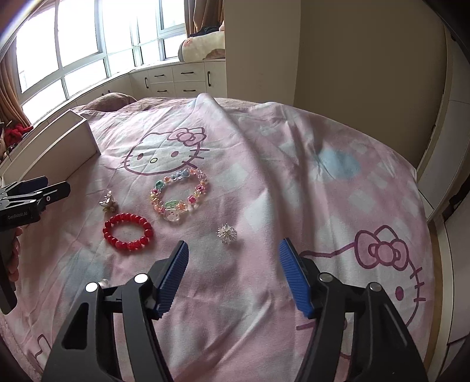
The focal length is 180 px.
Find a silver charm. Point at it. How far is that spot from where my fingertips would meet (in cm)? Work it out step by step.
Where the fingertips would meet: at (236, 245), depth ≈ 12.9 cm
Silver charm: at (227, 234), depth ≈ 18.0 cm
Ahead = object depth - fingertip depth = 18.0 - 12.9 = 5.1 cm
Right of the fingertips ≈ -0.8 cm
Down from the fingertips ≈ 0.3 cm
Distance = √(ahead² + right² + down²) = √(5.1² + (-0.8)² + 0.3²) = 5.2 cm
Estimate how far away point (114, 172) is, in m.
0.27
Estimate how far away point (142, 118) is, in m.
0.41
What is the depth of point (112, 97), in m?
0.53
